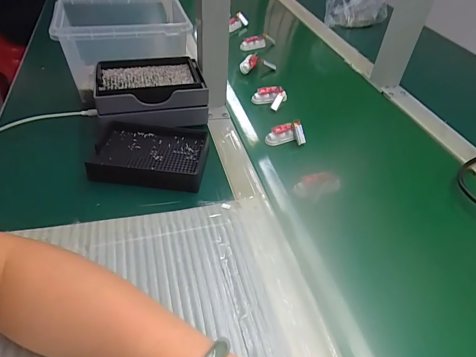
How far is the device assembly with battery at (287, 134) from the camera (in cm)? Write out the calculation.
Edges: (264, 141), (303, 131)
True size: about 5.9 cm
Size in pixels = sqrt((303 - 264)^2 + (141 - 131)^2) = 40 px
Focal length: about 340 px
Distance from the camera = focal length * true size / size in pixels = 340 * 5.9 / 40 = 50.2 cm
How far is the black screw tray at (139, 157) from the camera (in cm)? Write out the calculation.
Edges: (84, 162), (202, 175)
True size: about 15.5 cm
Size in pixels = sqrt((202 - 84)^2 + (175 - 162)^2) = 119 px
Distance from the camera = focal length * true size / size in pixels = 340 * 15.5 / 119 = 44.3 cm
